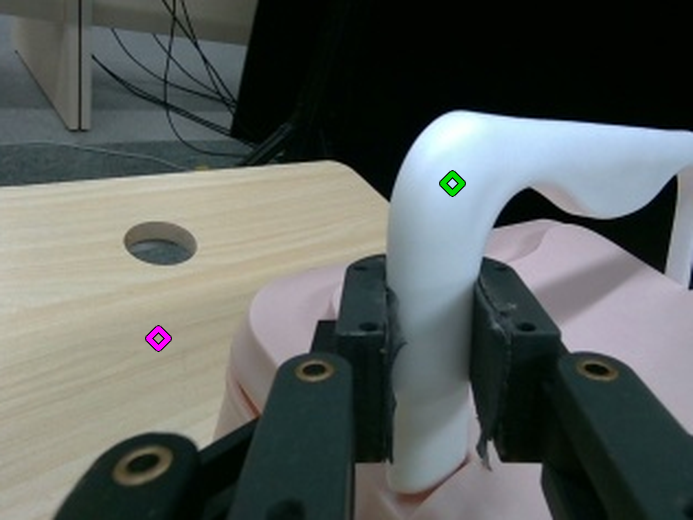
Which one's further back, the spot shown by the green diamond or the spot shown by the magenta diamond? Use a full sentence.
Depth comparison of the spot shown by the green diamond and the spot shown by the magenta diamond: the farther is the spot shown by the magenta diamond.
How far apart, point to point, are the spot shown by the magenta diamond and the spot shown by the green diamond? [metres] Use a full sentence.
The estimated distance from the spot shown by the green diamond to the spot shown by the magenta diamond is 0.266 m.
